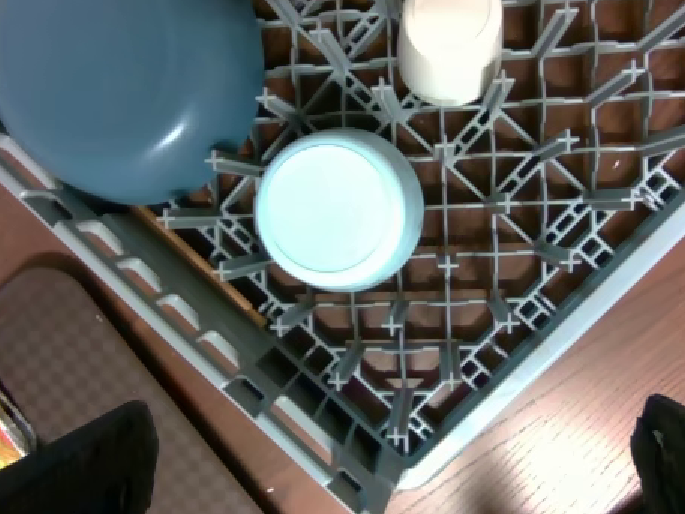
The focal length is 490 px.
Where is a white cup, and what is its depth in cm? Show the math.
Location: (448, 33)
Opposite edges: (397, 50), (499, 50)
Span in the image = 499 − 397 = 102 px
Physical span ≈ 6.3 cm
Depth = focal length × physical span ÷ span in the image = 490 × 6.3 ÷ 102 = 30.3 cm
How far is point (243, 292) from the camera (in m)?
0.41
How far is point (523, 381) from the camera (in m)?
0.38
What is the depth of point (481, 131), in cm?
37.3
